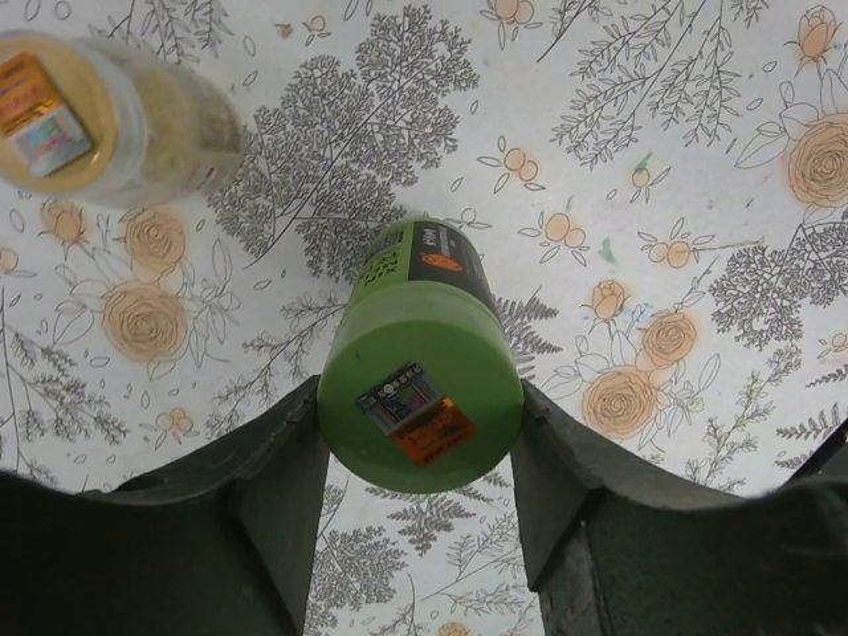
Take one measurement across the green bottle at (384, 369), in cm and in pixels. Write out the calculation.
Physical size ~ 4.7 cm
Edges: (318, 391), (502, 331)
Size in the image = sqrt((502 - 318)**2 + (391 - 331)**2) = 194 px
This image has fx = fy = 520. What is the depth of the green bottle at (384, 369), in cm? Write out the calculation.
Distance = focal length * physical size / size in the image = 520 * 4.7 / 194 = 12.6 cm
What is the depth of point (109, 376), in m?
0.250
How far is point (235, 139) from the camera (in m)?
0.204
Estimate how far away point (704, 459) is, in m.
0.280
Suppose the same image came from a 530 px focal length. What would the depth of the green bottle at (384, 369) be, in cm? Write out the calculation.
Distance = focal length * physical size / size in the image = 530 * 4.7 / 194 = 12.8 cm
